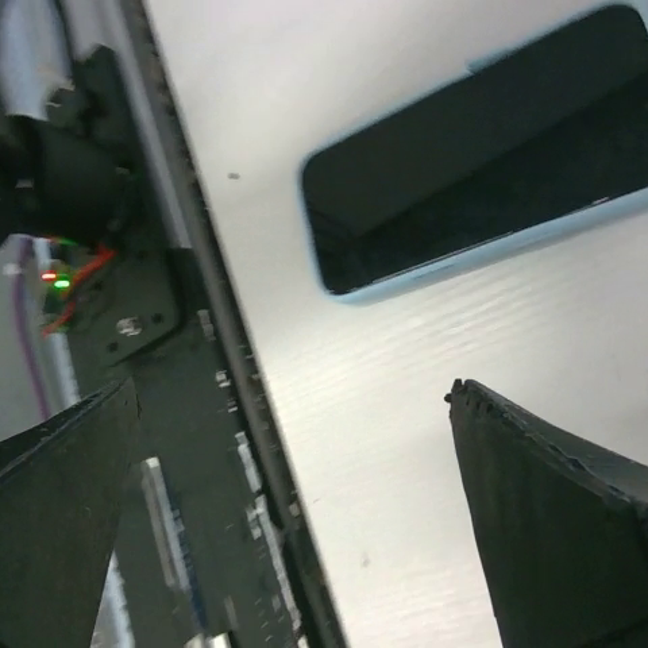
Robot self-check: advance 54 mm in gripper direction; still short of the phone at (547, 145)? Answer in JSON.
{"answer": true}
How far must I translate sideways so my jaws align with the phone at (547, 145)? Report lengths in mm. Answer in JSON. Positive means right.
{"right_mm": 92}
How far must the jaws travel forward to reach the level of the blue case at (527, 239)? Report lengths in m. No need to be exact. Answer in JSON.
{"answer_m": 0.08}
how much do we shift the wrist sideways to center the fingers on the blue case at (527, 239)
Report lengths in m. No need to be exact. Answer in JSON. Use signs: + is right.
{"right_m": 0.09}
